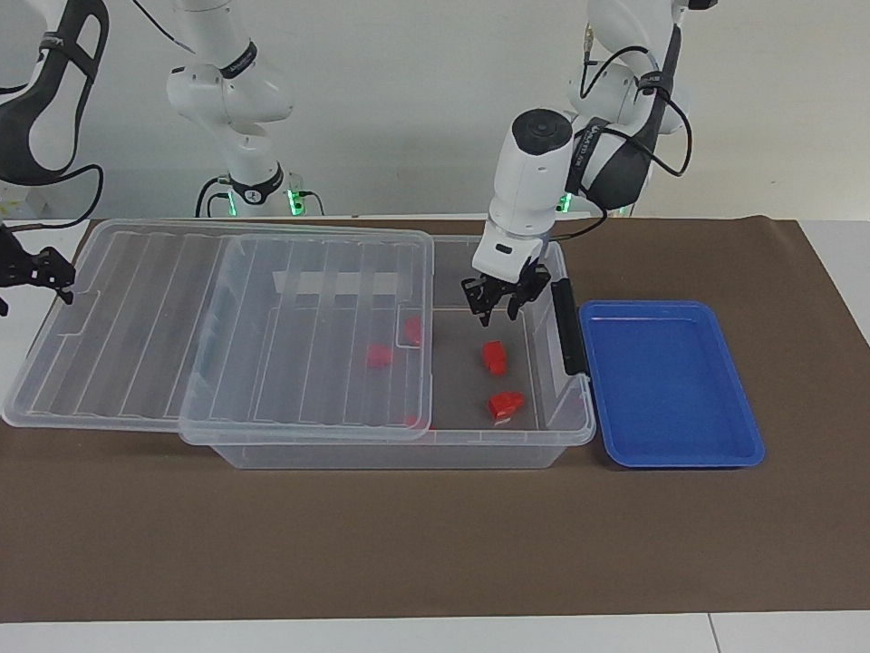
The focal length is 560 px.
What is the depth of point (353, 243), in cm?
96.3
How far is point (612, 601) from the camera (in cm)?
79.7
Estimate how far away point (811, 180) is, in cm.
200.7
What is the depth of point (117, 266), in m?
0.91
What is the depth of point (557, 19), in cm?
150.9
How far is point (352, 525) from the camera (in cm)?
85.8
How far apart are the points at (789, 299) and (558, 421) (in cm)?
58.5
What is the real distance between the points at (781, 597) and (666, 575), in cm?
16.4
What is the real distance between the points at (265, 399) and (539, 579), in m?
0.48
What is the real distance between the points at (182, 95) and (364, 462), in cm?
79.1
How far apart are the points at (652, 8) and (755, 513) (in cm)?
75.6
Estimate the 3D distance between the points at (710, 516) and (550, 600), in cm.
29.3
